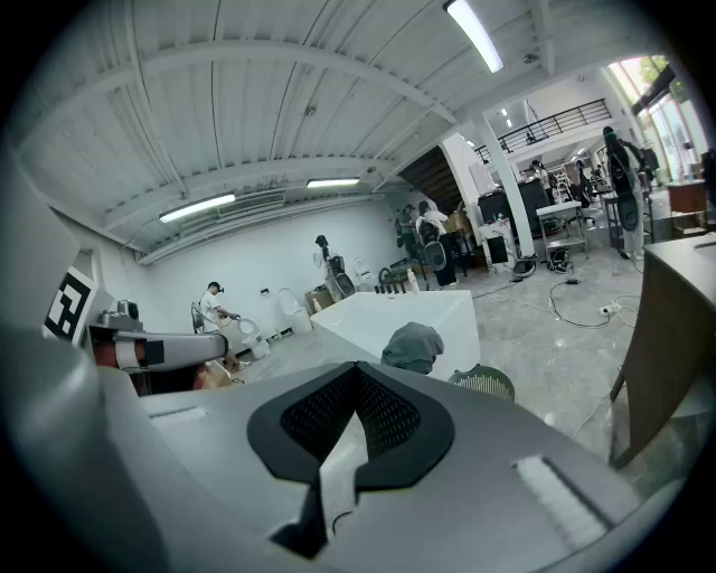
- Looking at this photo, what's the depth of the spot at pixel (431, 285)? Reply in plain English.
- The distance between the lens and the spot at pixel (431, 285) is 295.8 centimetres.
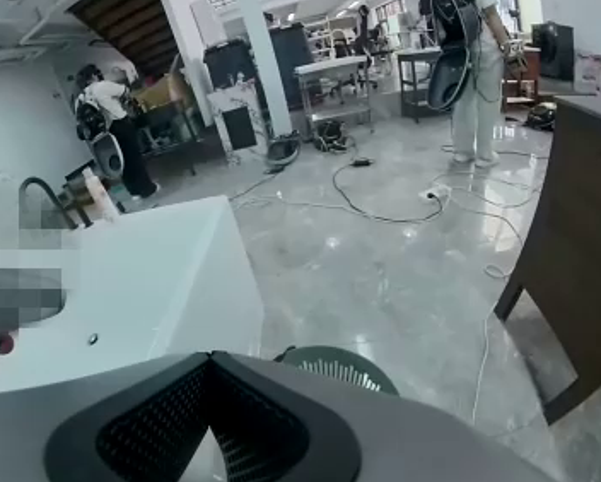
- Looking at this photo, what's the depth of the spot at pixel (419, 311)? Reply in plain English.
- The distance between the lens and the spot at pixel (419, 311) is 98.0 centimetres.
